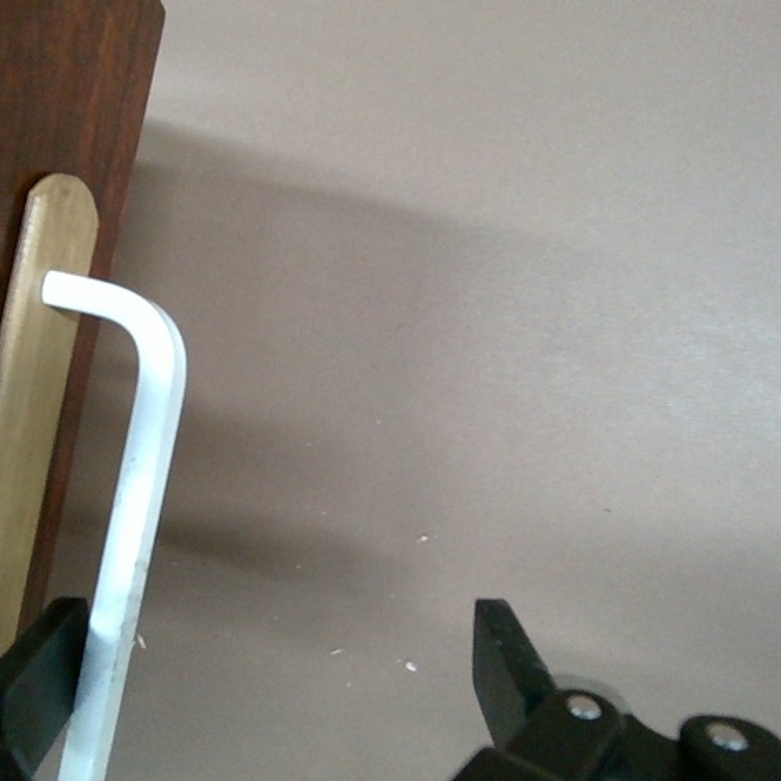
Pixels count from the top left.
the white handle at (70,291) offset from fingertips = 43 millimeters to the left, 85 millimeters up, 21 millimeters back.
